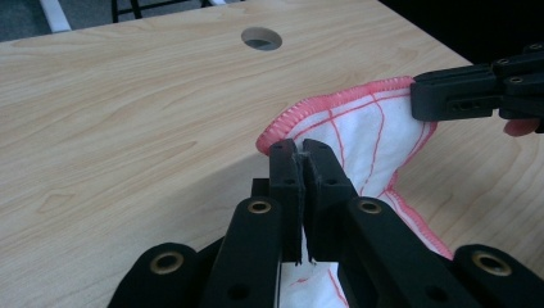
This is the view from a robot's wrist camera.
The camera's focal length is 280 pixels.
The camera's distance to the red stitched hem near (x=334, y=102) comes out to 12.3 centimeters.
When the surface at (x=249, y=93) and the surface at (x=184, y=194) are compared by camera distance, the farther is the surface at (x=249, y=93).
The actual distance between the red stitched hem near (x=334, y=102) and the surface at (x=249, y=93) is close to 16.5 centimeters.
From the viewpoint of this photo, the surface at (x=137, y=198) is 19.5 centimeters away.
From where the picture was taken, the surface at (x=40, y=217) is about 17.7 centimeters away.
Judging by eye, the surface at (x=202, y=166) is 21.8 centimeters from the camera.
